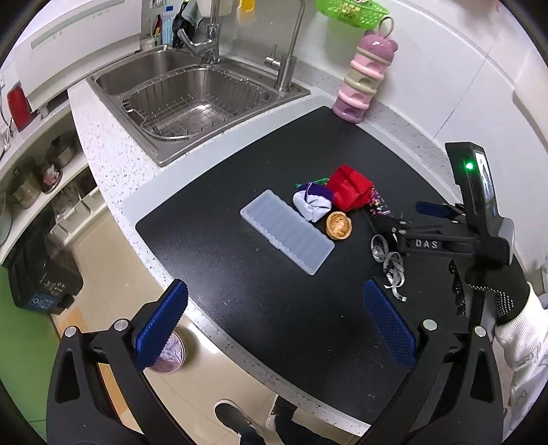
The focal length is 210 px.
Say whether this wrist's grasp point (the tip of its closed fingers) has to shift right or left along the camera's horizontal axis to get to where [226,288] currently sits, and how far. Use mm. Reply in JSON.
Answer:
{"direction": "left", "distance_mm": 47}

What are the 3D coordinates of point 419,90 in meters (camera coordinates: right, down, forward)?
(0.321, -0.291, 0.314)

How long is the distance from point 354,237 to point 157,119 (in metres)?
0.581

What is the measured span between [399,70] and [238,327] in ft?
1.819

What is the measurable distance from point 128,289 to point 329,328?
3.538 feet

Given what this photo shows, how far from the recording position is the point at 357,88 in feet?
1.112

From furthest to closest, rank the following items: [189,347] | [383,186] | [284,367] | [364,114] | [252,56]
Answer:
1. [189,347]
2. [252,56]
3. [364,114]
4. [383,186]
5. [284,367]

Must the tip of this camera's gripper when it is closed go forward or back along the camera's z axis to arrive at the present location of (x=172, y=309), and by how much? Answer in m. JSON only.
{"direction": "back", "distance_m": 0.043}

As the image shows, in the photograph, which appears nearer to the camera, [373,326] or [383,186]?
[373,326]

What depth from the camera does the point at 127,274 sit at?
90.3cm

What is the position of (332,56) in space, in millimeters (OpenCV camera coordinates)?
(147, -414, 394)

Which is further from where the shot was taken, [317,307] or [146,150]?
[146,150]

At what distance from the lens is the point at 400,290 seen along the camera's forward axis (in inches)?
9.22

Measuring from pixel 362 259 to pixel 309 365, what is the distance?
0.144 m

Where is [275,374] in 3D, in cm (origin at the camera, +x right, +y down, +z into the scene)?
(0.1, 15.0, 16.8)

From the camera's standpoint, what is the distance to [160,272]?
7.77 inches

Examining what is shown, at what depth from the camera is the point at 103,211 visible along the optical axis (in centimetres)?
97.7

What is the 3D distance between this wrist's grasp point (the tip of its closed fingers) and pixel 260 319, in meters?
0.090

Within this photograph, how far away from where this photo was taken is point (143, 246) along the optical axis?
206mm

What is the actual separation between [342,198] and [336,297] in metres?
0.118

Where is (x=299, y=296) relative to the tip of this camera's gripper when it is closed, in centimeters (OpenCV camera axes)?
(2.8, 4.4, 8.2)

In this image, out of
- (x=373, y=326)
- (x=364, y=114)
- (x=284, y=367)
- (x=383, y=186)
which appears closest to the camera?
(x=284, y=367)

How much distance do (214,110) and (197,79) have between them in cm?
11.6

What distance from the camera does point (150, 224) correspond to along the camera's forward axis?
0.219 meters

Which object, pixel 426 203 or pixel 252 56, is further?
pixel 252 56

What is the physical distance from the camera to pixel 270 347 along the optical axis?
0.594 feet

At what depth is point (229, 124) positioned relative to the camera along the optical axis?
32.6 centimetres
